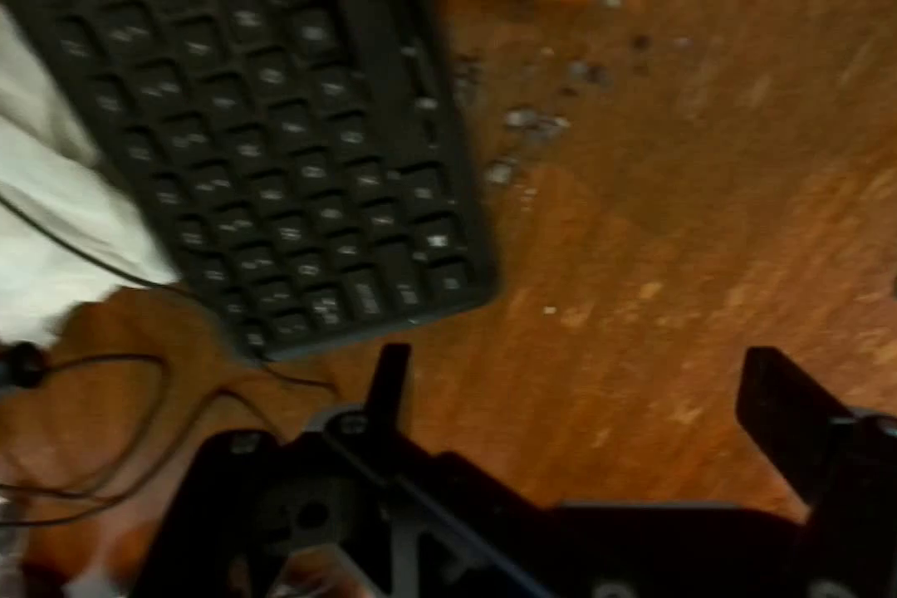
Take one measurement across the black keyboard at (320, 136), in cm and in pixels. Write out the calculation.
Actual size ≈ 12.8 cm
Opposite edges: (124, 184), (453, 105)
Size in pixels = sqrt((453 - 124)^2 + (184 - 105)^2) = 338 px
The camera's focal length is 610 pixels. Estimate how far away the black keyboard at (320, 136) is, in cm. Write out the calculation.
Depth = focal length * actual size / size in pixels = 610 * 12.8 / 338 = 23.1 cm
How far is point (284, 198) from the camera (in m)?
0.24
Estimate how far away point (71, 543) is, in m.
0.42
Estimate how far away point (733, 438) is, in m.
0.39
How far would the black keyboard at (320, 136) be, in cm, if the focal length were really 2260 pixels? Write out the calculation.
Depth = focal length * actual size / size in pixels = 2260 * 12.8 / 338 = 85.6 cm
